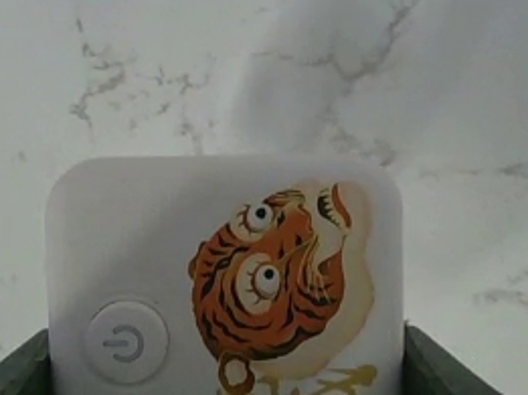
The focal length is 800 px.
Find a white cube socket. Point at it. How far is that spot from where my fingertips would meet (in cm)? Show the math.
Where the fingertips would meet: at (231, 350), depth ≈ 14.9 cm
White cube socket: at (225, 288), depth ≈ 12.7 cm
Ahead = object depth − fingertip depth = 12.7 − 14.9 = -2.2 cm
Right of the fingertips ≈ -0.1 cm
Down from the fingertips ≈ -1.3 cm
Straight-line distance = √(ahead² + right² + down²) = √((-2.2)² + (-0.1)² + (-1.3)²) = 2.6 cm
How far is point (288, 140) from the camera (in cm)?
20.3
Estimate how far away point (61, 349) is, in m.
0.128
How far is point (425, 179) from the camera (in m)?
0.191
